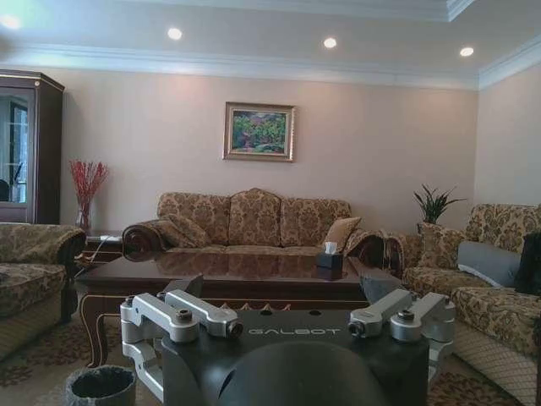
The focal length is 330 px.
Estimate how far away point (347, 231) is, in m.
3.042
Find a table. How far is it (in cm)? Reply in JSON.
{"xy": [229, 274], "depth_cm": 178.2}
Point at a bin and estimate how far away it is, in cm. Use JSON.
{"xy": [102, 385], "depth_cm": 122.3}
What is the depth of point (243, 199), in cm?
349.0
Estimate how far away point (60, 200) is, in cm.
361.4
